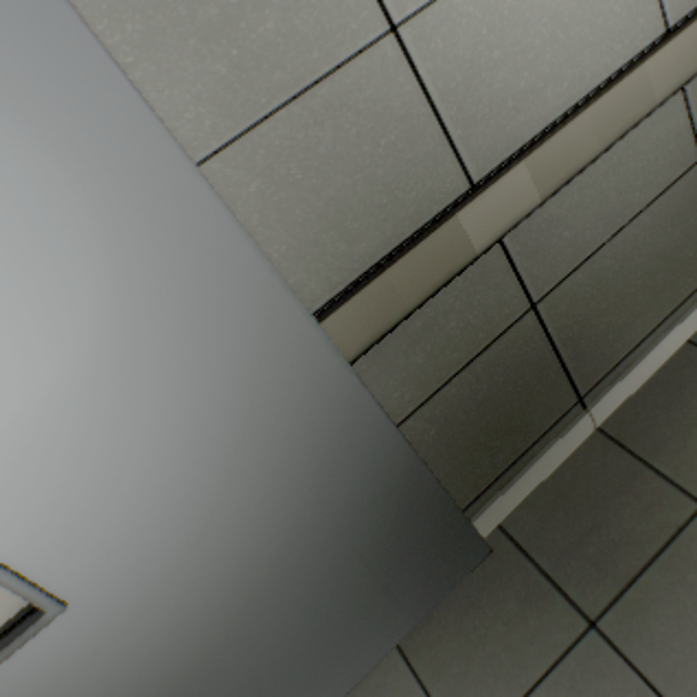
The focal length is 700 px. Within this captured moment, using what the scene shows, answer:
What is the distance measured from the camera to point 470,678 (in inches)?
87.2

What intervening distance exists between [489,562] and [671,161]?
1486 mm

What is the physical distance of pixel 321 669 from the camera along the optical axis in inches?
90.6

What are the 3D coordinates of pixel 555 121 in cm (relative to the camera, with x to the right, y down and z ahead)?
(60, -66, 191)

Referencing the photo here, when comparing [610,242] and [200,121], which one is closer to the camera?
[200,121]

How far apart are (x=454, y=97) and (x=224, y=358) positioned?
0.87 metres

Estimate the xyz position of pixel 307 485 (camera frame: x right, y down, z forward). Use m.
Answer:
(-0.09, 0.35, 1.98)

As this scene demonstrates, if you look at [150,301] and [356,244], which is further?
[356,244]

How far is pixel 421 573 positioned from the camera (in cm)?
232

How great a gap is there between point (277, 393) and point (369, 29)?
91cm

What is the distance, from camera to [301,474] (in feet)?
6.40

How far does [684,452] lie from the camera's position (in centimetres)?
228

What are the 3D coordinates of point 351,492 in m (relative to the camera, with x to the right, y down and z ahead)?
(0.02, 0.39, 2.05)

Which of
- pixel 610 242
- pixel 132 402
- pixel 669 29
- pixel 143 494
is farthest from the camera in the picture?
pixel 610 242

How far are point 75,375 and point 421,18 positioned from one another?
1.12 meters

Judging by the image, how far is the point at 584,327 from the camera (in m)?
2.31

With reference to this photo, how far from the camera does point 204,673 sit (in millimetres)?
2102

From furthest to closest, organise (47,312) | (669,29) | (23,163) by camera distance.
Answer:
1. (669,29)
2. (47,312)
3. (23,163)

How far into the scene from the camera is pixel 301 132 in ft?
5.36

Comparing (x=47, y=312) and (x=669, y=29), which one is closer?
(x=47, y=312)

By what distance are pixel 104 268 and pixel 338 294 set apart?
1.92 feet

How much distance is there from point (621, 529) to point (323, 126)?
1.57 m

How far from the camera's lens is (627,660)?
199cm
